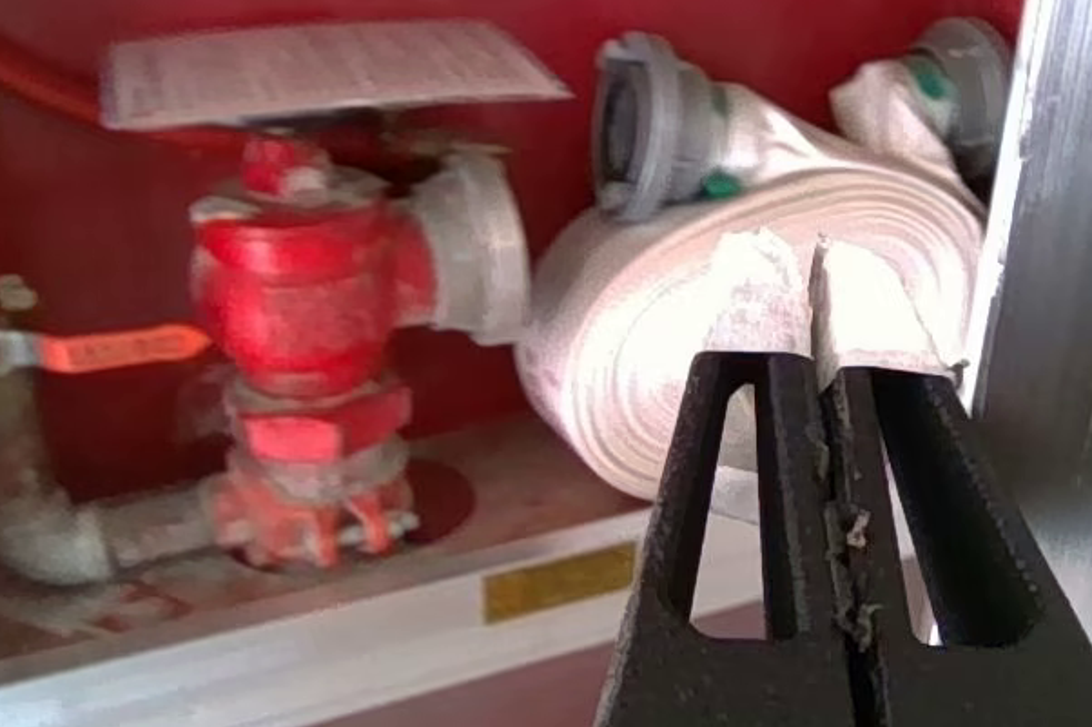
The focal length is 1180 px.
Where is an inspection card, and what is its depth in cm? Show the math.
Pixel: (323, 71)
Edge pixels: (99, 89), (533, 56)
Size in pixels = √((533 − 99)² + (89 − 56)²) = 435 px
True size ≈ 20.1 cm
Distance from the camera = focal length × true size ÷ size in pixels = 1180 × 20.1 ÷ 435 = 54.5 cm
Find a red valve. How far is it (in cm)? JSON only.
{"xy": [302, 292], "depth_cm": 58.5}
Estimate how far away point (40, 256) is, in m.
0.641
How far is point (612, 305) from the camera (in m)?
0.671
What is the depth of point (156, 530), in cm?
64.2
